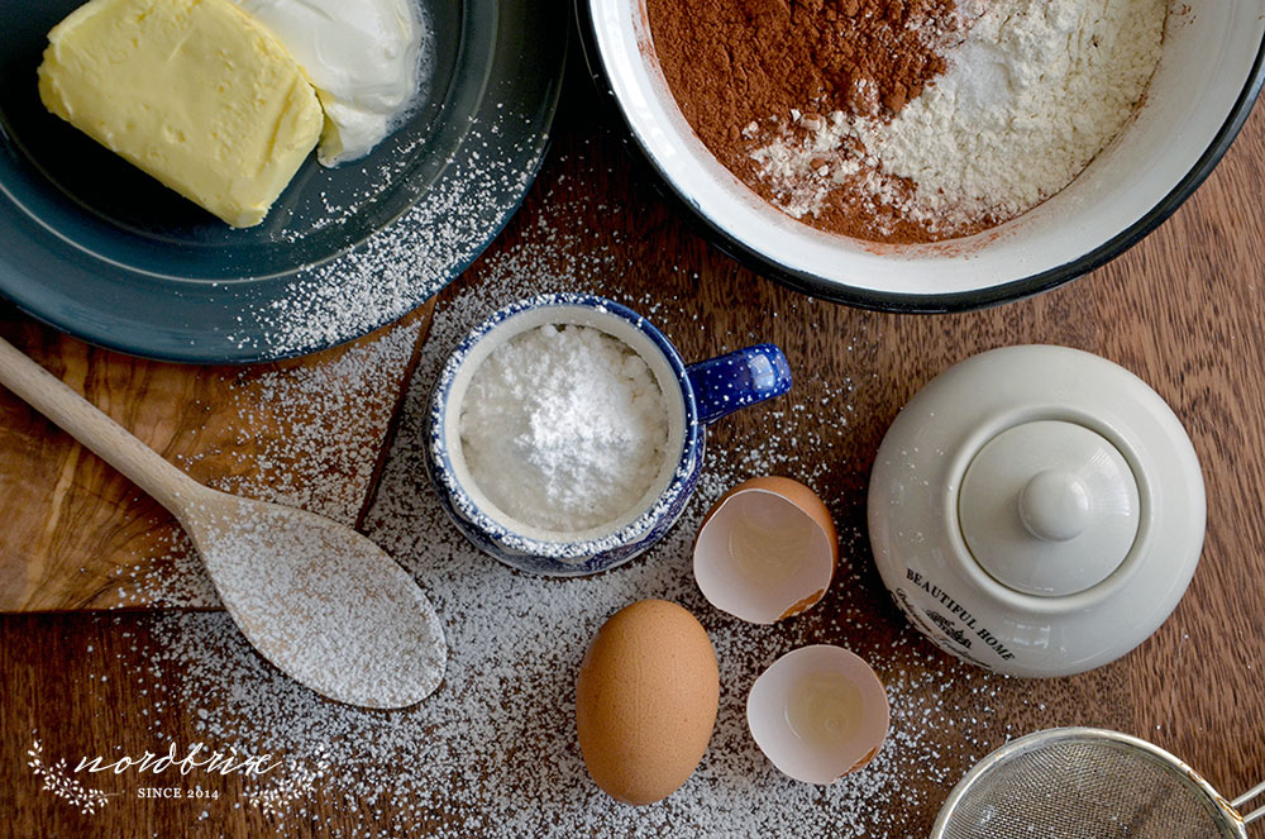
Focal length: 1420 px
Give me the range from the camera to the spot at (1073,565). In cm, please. 37.6 cm
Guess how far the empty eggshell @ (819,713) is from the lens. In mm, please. 430 mm
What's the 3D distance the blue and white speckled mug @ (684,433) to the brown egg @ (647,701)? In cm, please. 7.5 cm
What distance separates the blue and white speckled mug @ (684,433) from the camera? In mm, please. 398 mm
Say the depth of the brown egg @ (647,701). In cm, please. 39.2 cm
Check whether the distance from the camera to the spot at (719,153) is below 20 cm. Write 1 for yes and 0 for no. 0
